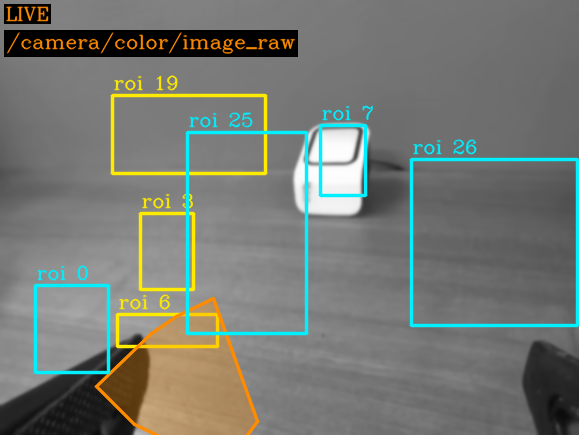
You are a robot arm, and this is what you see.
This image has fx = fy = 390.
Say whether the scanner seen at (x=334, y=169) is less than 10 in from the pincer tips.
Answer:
Nope
